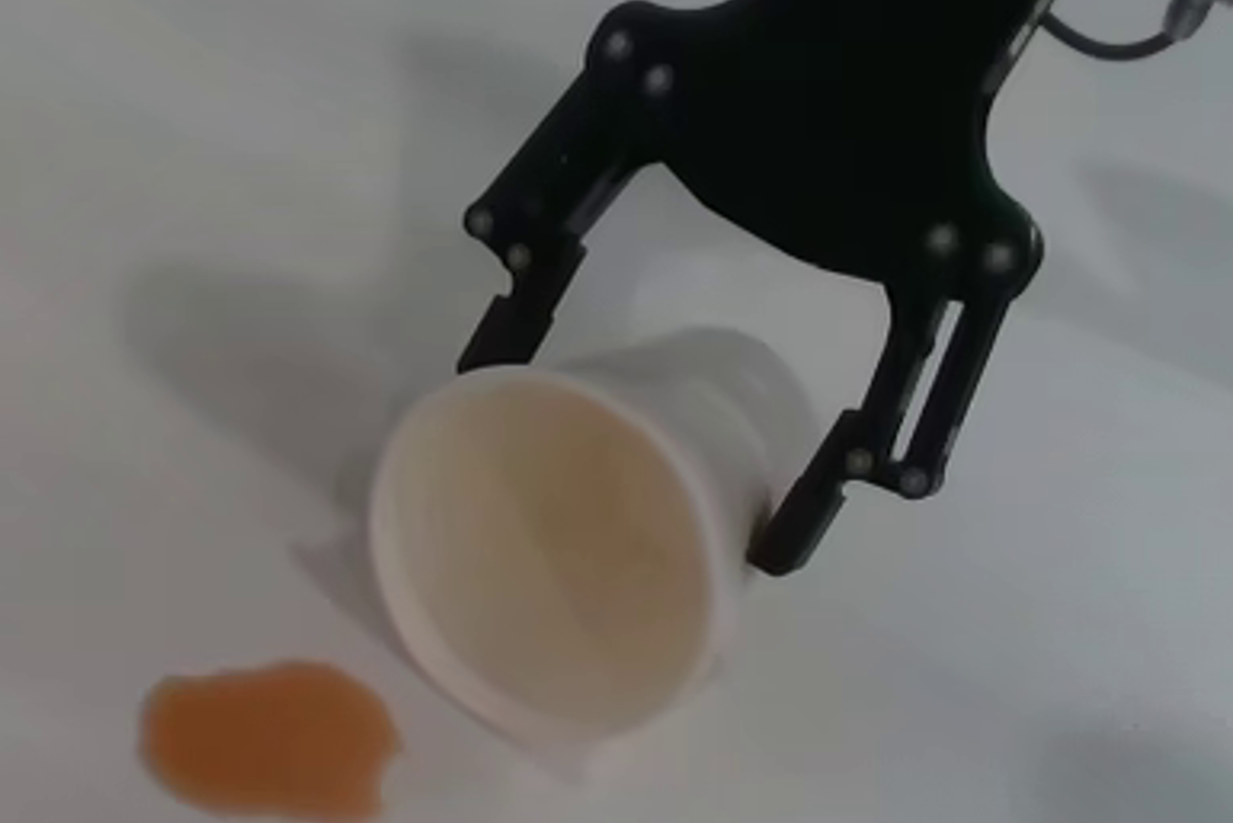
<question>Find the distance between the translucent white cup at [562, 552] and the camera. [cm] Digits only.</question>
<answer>38.0</answer>
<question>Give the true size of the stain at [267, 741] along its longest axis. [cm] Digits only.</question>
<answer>4.7</answer>
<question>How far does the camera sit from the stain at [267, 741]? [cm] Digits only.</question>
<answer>34.8</answer>
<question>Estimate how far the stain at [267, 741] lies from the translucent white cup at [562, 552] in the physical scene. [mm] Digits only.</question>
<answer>72</answer>
